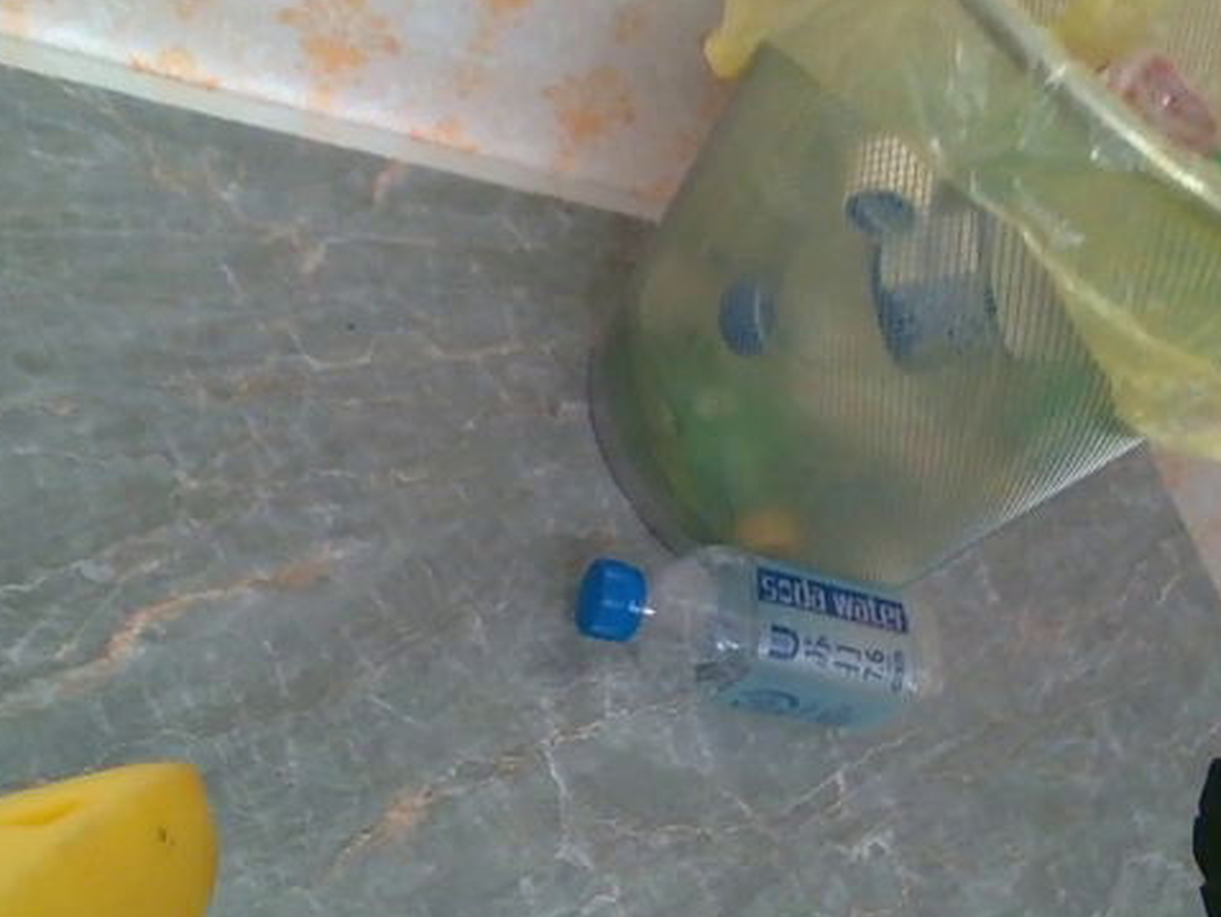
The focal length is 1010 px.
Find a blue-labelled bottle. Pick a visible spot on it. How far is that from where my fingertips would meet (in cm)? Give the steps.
Where the fingertips would meet: pixel (697, 811), depth ≈ 9.4 cm
Blue-labelled bottle: pixel (775, 639), depth ≈ 40.5 cm
Forward = object depth − fingertip depth = 40.5 − 9.4 = 31.1 cm
Right of the fingertips ≈ 3.5 cm
Down from the fingertips ≈ 4.6 cm
Total distance = √(forward² + right² + down²) = √(31.1² + 3.5² + 4.6²) = 31.6 cm
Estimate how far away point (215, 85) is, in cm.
52.2
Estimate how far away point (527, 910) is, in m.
0.357
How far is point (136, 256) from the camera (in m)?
0.429
